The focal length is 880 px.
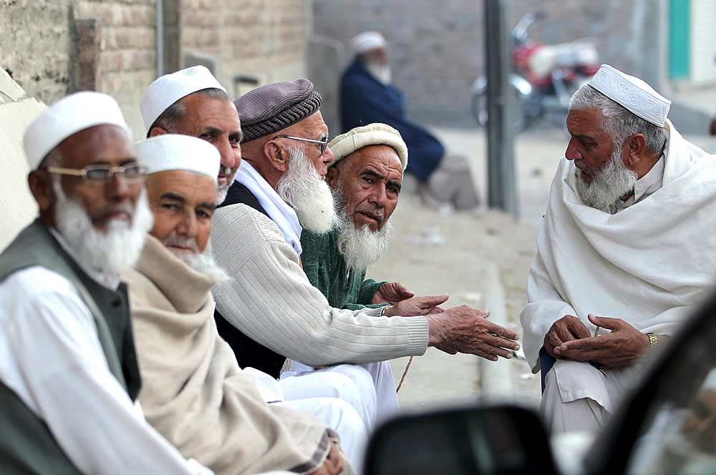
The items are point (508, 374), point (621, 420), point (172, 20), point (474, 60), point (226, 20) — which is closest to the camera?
point (621, 420)

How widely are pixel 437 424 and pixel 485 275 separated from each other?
7027mm

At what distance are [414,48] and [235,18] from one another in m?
12.1

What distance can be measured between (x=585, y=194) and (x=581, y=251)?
247 mm

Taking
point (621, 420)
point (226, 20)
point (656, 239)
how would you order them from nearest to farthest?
point (621, 420) → point (656, 239) → point (226, 20)

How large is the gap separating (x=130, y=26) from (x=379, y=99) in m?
6.30

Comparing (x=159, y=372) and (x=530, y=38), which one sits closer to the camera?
(x=159, y=372)

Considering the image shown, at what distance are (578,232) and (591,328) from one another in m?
0.47

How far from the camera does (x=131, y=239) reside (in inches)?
83.7

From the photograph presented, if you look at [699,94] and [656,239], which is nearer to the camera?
[656,239]

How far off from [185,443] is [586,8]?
66.0ft

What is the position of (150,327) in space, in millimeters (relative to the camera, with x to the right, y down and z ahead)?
(-530, 232, 2260)

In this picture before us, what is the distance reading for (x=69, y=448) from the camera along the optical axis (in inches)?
76.9

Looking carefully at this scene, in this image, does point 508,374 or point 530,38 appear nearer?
point 508,374

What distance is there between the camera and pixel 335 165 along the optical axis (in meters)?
3.98

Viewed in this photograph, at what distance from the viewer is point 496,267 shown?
8.95 meters

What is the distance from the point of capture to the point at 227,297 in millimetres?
3070

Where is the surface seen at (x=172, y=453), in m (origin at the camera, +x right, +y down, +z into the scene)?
(-0.43, 0.50, 2.05)

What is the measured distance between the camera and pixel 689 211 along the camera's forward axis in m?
3.57

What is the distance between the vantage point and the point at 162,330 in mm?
2287

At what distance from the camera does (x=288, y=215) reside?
3.36m

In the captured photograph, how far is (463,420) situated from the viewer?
1.57m

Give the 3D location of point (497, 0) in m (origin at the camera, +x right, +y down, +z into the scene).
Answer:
(1.80, -3.08, 11.45)
